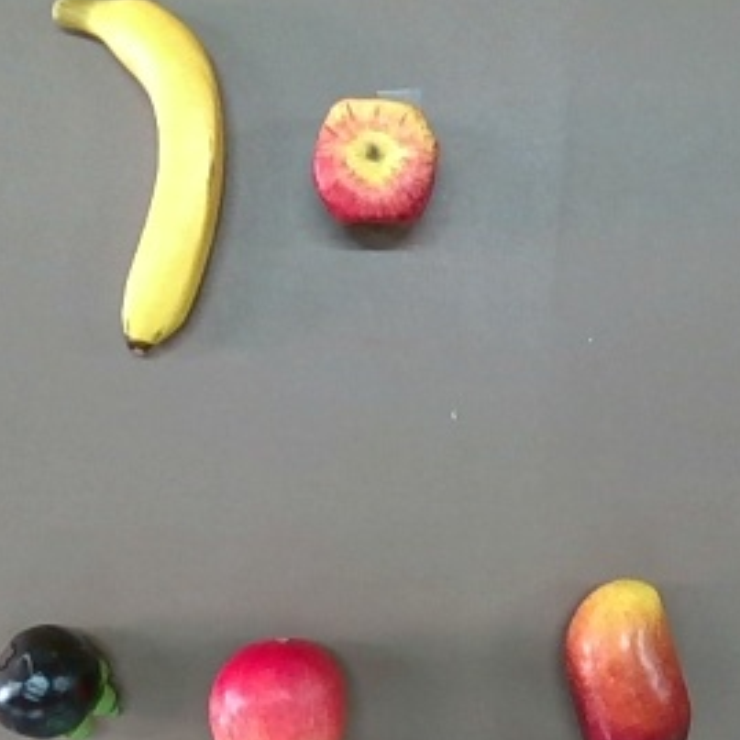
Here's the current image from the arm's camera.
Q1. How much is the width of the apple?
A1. 63 millimetres

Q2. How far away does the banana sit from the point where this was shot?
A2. 559 millimetres

